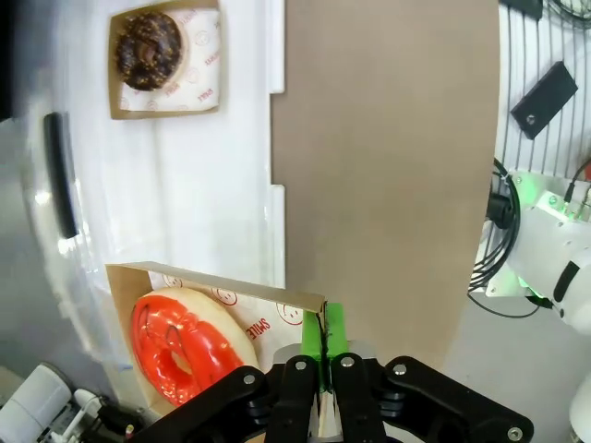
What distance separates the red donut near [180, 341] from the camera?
roughly 0.152m
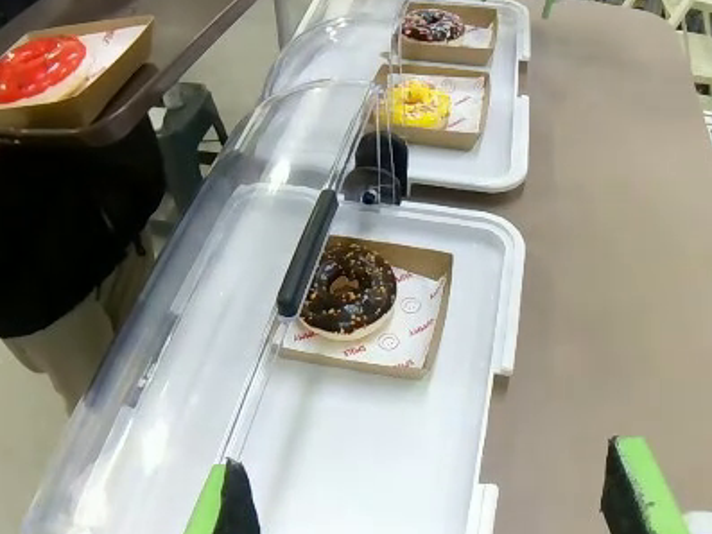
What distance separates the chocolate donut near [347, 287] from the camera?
roughly 0.564m
